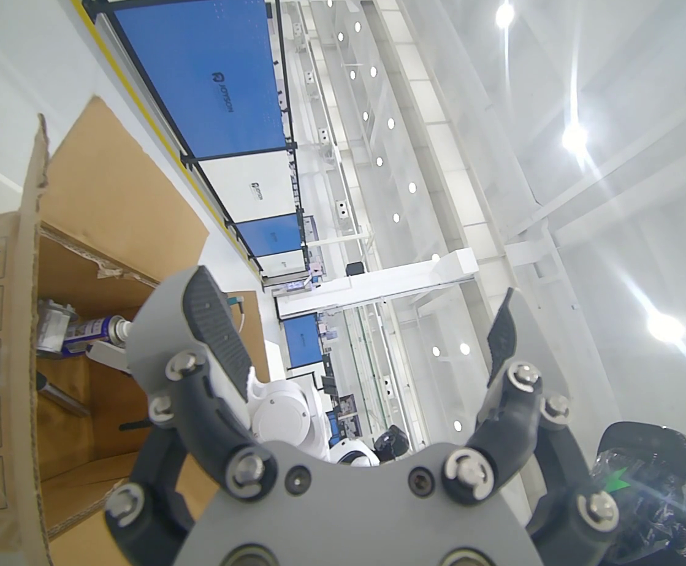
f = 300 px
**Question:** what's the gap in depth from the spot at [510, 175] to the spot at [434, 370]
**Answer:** 2.41 m

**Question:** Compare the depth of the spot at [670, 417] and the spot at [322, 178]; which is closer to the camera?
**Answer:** the spot at [670, 417]

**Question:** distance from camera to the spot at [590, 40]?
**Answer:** 3.04 m

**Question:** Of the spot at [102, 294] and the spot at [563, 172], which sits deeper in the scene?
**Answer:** the spot at [563, 172]

